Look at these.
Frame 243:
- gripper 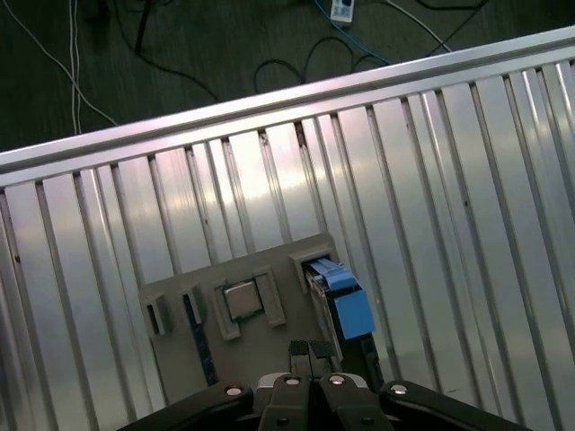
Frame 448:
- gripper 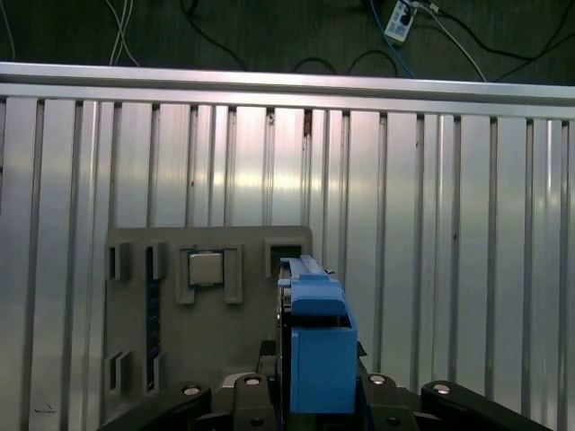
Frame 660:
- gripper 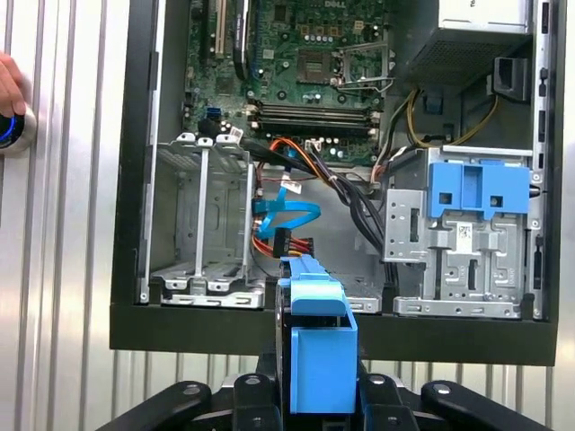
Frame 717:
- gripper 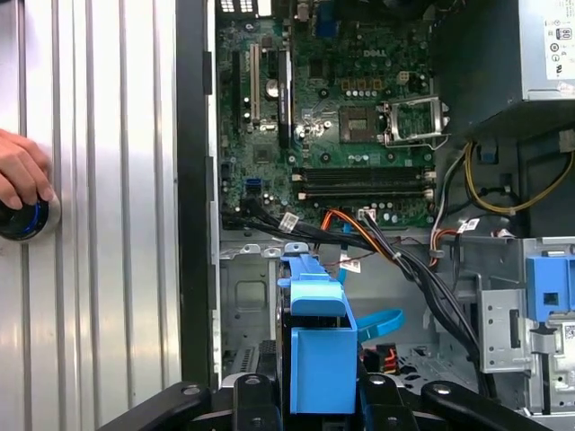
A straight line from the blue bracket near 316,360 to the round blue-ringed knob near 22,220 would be 398 mm long.
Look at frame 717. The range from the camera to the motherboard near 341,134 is 406 mm.
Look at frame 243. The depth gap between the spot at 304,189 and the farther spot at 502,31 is 899 mm.
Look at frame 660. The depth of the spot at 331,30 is 437 mm.
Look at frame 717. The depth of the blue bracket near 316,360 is 111 mm.
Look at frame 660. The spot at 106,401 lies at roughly 446 mm from the camera.
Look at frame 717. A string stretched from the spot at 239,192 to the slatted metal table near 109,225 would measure 161 mm.
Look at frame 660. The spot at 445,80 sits 405 mm from the camera.
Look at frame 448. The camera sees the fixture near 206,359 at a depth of 358 mm.
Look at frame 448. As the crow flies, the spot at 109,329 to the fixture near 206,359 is 103 mm.
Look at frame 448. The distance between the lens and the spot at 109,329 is 357 mm.
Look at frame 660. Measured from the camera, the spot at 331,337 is 113 mm away.
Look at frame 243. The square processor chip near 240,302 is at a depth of 356 mm.
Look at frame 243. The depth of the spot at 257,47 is 1231 mm.
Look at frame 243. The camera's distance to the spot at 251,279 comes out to 363 mm.
